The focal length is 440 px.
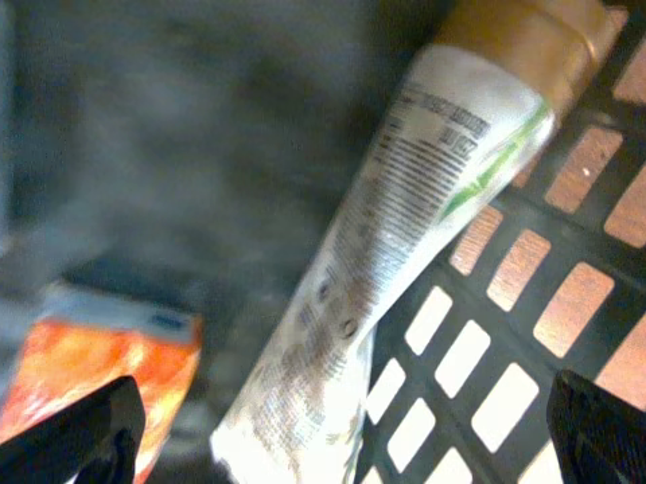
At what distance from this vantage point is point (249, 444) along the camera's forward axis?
16.7 centimetres

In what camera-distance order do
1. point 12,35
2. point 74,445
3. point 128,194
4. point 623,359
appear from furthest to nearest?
point 128,194 > point 12,35 > point 623,359 > point 74,445

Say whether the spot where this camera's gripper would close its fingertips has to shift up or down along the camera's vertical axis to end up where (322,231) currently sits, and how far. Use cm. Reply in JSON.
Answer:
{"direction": "up", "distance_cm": 3.8}

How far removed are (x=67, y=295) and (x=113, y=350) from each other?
2.6 centimetres

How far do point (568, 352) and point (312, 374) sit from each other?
0.250 ft

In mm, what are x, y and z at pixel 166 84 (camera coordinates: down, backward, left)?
(-49, -139, 49)

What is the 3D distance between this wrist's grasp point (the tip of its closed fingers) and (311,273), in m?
0.06

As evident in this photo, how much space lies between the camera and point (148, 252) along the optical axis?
16.1cm

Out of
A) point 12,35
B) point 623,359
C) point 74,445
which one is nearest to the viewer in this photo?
point 74,445

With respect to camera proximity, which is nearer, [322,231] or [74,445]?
[74,445]

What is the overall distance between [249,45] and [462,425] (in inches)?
5.60

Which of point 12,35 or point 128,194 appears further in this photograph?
point 128,194

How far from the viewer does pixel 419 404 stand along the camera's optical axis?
0.16 meters

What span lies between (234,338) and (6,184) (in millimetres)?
95

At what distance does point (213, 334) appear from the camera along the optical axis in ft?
0.59

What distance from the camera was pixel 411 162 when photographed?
0.401 feet

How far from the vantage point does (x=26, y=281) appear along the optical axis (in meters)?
0.16

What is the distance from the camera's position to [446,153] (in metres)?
0.12

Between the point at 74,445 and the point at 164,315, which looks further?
the point at 164,315

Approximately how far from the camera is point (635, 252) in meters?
0.11

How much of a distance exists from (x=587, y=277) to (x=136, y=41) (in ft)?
0.49

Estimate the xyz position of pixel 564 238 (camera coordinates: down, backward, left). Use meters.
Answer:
(-0.001, -0.127, -0.073)

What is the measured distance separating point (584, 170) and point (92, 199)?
157 mm

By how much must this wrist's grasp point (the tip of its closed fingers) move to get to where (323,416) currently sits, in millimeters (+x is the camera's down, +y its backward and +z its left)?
(21, -42, 5)

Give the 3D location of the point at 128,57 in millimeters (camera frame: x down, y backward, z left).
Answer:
(-56, -135, 58)

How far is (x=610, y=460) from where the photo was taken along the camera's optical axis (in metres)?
0.07

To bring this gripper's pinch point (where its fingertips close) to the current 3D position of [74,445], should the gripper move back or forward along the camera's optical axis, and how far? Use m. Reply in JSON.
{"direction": "back", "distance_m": 0.017}
